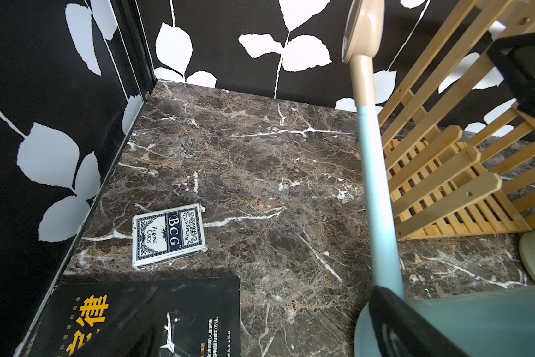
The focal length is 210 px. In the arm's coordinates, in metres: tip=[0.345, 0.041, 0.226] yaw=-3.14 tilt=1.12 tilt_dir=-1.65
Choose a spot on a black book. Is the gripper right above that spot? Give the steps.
Black book: pixel (197, 343)
Where the gripper would land: (239, 328)
Offset right in the picture ≈ -0.045 m
Offset up in the picture ≈ -0.013 m
Picture right, in the arm's axes = (cos(yaw), sin(yaw)) = (cos(-3.14), sin(-3.14)) = (-1.000, -0.002)
Picture up, in the arm's axes = (-sin(yaw), cos(yaw)) = (0.002, -1.000)
Move = offset right * picture right + offset up * picture up = -0.045 * (-1.000, -0.002) + (-0.013) * (0.002, -1.000) = (0.045, 0.013) m
New position = tip + move = (0.345, 0.041) + (0.045, 0.013) = (0.390, 0.054) m
Length of the move = sqrt(0.045^2 + 0.013^2) = 0.047 m
Lined up (within 0.02 m)? 0.047 >= 0.02, so no
